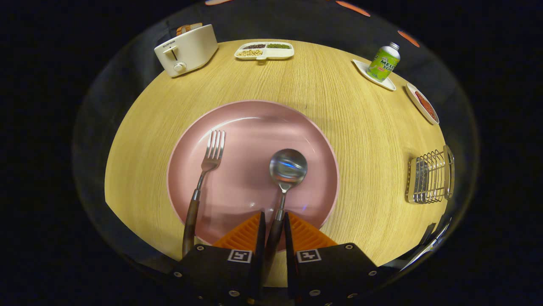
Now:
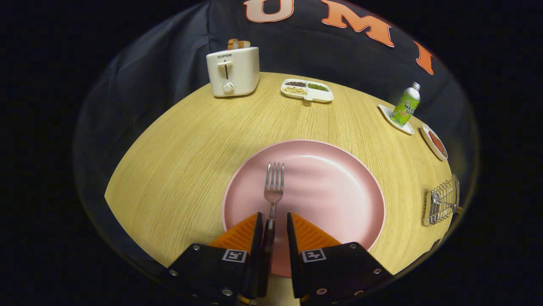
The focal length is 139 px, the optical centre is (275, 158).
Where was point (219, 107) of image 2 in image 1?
[174, 86]
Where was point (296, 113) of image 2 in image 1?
[247, 74]
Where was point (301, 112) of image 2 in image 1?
[253, 72]
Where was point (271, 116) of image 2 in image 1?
[220, 82]
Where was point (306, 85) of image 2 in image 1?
[265, 46]
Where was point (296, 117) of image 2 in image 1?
[246, 78]
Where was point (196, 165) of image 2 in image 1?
[156, 145]
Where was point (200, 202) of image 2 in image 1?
[161, 178]
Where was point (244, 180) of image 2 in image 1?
[186, 151]
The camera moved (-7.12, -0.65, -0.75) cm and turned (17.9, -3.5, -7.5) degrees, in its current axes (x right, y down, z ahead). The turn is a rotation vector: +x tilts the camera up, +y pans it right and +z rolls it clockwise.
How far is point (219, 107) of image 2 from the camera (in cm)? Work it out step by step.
Same point in image 1: (174, 86)
Lens distortion: too large to triangulate
Depth by eye ≈ 31.6 cm
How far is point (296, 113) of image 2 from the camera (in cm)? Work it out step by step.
Same point in image 1: (247, 74)
Lens distortion: too large to triangulate
Depth by eye ≈ 30.8 cm
